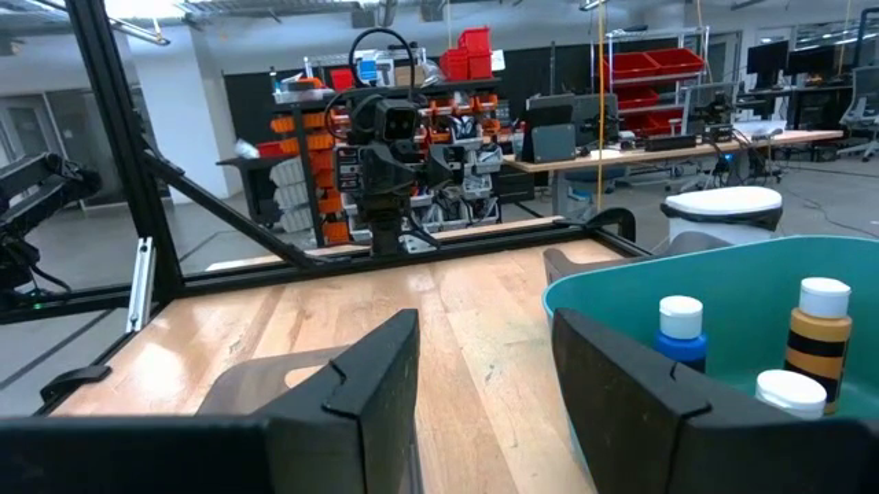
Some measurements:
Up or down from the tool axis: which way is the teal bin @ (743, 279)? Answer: Down.
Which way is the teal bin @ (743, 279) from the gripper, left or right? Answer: Right.
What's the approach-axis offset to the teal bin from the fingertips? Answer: About 22.8 centimetres.
